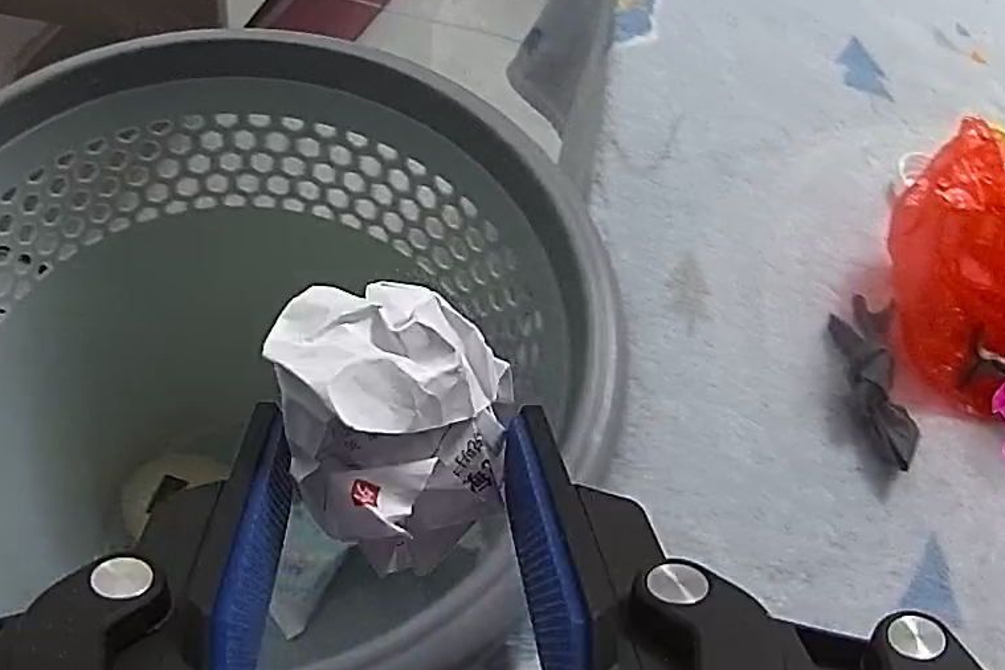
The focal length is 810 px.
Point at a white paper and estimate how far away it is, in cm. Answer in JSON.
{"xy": [395, 397], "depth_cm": 10.4}
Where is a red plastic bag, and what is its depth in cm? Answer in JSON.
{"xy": [997, 272], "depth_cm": 24.7}
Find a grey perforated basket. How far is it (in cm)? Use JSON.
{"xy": [49, 307], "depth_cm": 34.6}
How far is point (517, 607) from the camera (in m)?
0.183
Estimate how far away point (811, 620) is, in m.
0.194
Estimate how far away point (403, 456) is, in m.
0.106
